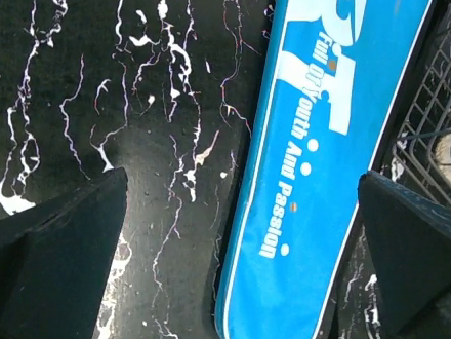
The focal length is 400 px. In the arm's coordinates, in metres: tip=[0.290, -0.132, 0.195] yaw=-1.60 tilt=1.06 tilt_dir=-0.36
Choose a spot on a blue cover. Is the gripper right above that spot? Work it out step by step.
Blue cover: at (347, 81)
Where the gripper would land: (122, 171)
Error right in the image ~ 0.224 m
Error up in the image ~ 0.095 m
Image right, in the arm's axes = (cos(yaw), sin(yaw)) = (cos(-1.60), sin(-1.60)) = (-0.029, -1.000)
Image up, in the arm's axes = (-sin(yaw), cos(yaw)) = (1.000, -0.029)
Move = error right * image right + error up * image up = 0.224 * (-0.029, -1.000) + 0.095 * (1.000, -0.029) = (0.089, -0.227) m
Goal = tip + move = (0.290, -0.132) + (0.089, -0.227) = (0.379, -0.359) m
Length of the move = sqrt(0.089**2 + (-0.227)**2) = 0.244 m
Lined up (within 0.02 m)? 0.244 >= 0.02, so no
